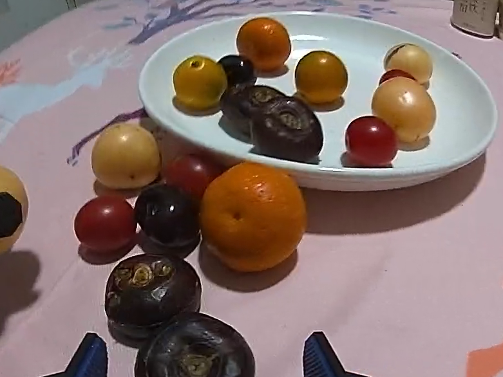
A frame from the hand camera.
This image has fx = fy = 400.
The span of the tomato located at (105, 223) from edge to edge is 0.031 m.
